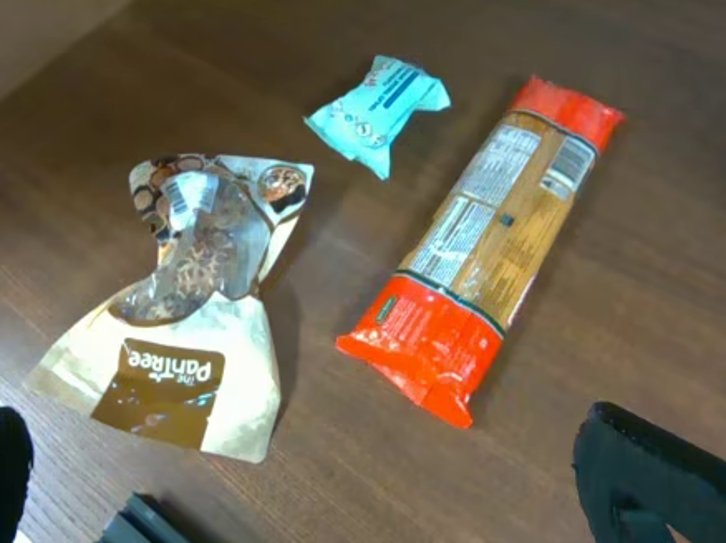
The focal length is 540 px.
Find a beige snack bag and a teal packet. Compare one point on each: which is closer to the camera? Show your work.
Beige snack bag: at (159, 366), depth ≈ 34.6 cm
Teal packet: at (358, 123), depth ≈ 42.4 cm
Comparison: 34.6 < 42.4
Closer: beige snack bag
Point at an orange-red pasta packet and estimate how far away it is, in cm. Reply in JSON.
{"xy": [428, 333], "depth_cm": 34.8}
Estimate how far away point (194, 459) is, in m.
0.346
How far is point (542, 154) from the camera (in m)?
0.417
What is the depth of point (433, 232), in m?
0.393
